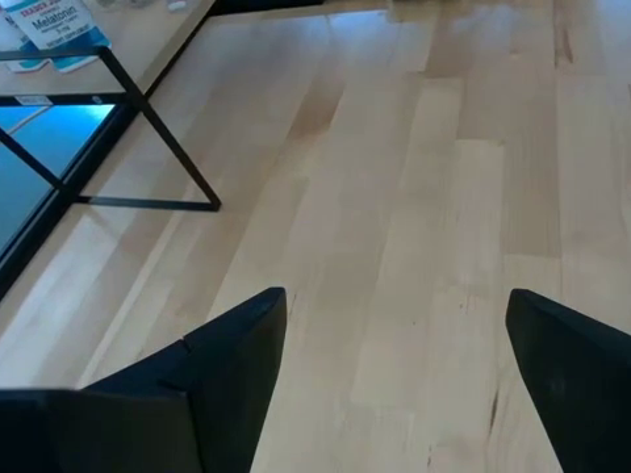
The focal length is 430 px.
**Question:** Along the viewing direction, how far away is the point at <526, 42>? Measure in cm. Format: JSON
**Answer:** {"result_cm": 47.4}

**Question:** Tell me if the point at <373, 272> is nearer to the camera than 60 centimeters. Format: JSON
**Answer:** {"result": true}

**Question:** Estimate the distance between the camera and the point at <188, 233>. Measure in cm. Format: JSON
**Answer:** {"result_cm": 44.4}

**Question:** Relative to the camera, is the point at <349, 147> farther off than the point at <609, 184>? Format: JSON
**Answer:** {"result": true}

